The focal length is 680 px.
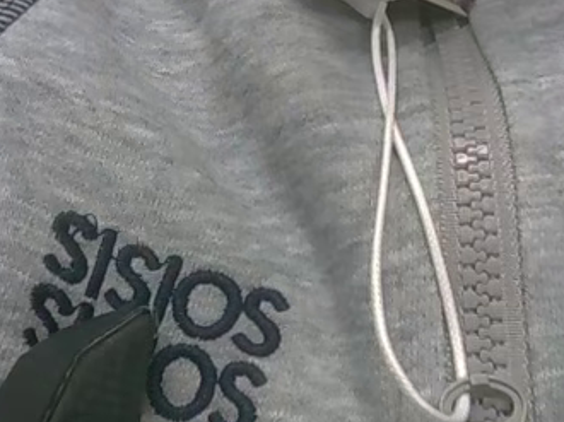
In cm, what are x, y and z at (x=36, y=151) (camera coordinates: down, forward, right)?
(-0.9, 10.7, -3.8)

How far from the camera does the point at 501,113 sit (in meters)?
0.115

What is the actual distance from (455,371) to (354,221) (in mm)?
29

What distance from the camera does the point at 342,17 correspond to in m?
0.131

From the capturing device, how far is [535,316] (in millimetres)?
98

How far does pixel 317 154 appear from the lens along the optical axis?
0.375 ft

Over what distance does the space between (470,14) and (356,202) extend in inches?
1.88

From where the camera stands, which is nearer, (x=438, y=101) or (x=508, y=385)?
(x=508, y=385)

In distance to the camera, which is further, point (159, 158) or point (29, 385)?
point (159, 158)

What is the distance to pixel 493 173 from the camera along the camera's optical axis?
109mm

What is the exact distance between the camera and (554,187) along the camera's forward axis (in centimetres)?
10.6

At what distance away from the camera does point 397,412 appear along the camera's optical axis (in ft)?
0.311

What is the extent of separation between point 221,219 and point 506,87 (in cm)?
5.4

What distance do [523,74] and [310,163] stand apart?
4.1 centimetres

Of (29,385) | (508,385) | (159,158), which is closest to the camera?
(29,385)

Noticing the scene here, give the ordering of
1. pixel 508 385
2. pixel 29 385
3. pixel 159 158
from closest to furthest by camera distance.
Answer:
pixel 29 385 → pixel 508 385 → pixel 159 158

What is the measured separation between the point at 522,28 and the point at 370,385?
7.3 centimetres

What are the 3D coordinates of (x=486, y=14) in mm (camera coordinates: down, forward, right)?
(-37, 130, 39)

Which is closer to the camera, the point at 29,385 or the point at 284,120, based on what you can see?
the point at 29,385

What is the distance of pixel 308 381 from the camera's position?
101mm

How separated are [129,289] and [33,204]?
0.062ft

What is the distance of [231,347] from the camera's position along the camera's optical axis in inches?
4.06

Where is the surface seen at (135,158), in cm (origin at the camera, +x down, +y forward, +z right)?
(-0.9, 11.3, -2.4)
